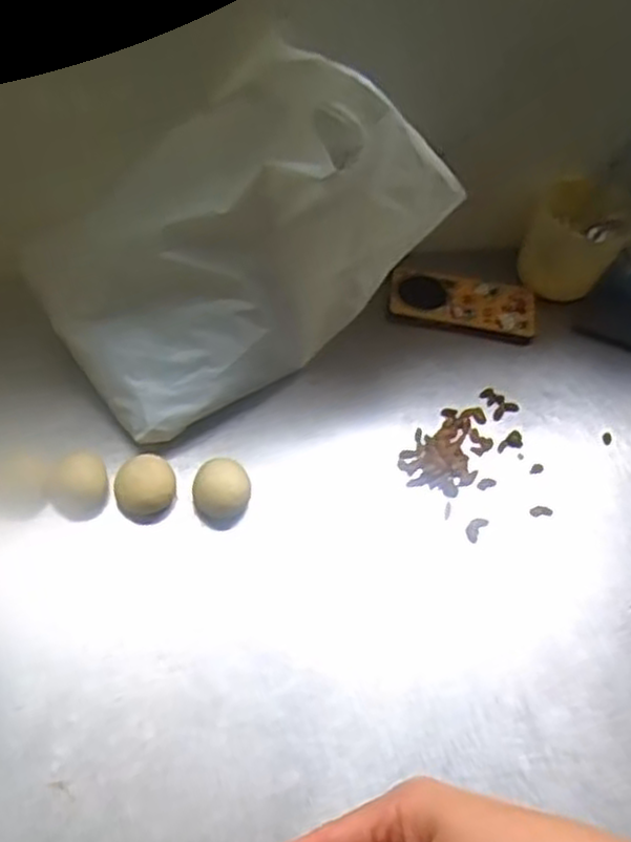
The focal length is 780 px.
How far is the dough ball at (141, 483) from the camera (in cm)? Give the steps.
Edges: (144, 454), (144, 520)
Actual size ~ 6.2 cm
Size in the image = 520 - 454 = 66 px
Distance = focal length * actual size / size in the image = 780 * 6.2 / 66 = 73.3 cm
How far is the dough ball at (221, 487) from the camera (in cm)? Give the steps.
Edges: (221, 457), (221, 525)
Actual size ~ 6.3 cm
Size in the image = 525 - 457 = 68 px
Distance = focal length * actual size / size in the image = 780 * 6.3 / 68 = 72.3 cm
